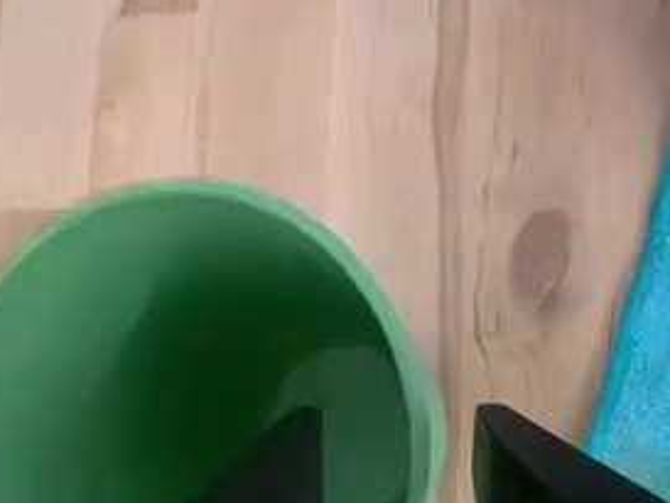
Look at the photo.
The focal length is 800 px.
Query: At what distance from the camera does the spot at pixel (283, 92) appear?
Result: 0.265 m
Query: I wonder if the spot at pixel (587, 190) is further away from the camera than the spot at pixel (155, 423).
Result: Yep
Query: At what distance from the camera does the spot at pixel (528, 332) appear?
Result: 0.230 m
